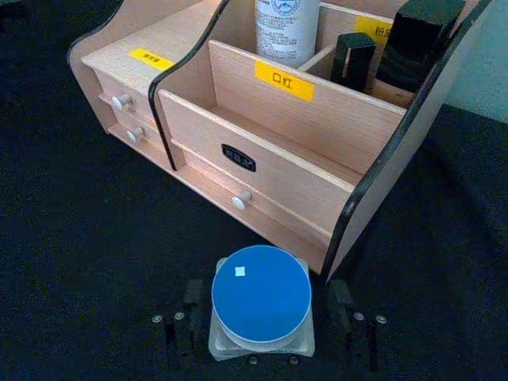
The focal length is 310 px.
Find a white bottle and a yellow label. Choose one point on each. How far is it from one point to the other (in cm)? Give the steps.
White bottle: pixel (286, 23), depth ≈ 20.9 cm
Yellow label: pixel (267, 73), depth ≈ 22.5 cm
Difference across the image ≈ 3.1 cm
Depth difference = 22.5 − 20.9 = 1.6 cm
Total distance = √(difference across the image² + depth difference²) = √(3.1² + 1.6²) = 3.5 cm
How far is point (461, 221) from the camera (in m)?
0.248
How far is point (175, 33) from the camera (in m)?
0.303
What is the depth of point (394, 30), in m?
0.172
